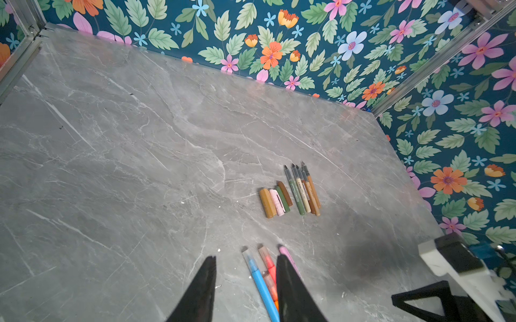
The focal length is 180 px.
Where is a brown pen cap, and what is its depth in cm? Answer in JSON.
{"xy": [280, 183], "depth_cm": 42.6}
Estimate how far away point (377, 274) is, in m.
0.414
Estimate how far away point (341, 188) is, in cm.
51.1
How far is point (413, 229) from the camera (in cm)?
53.9
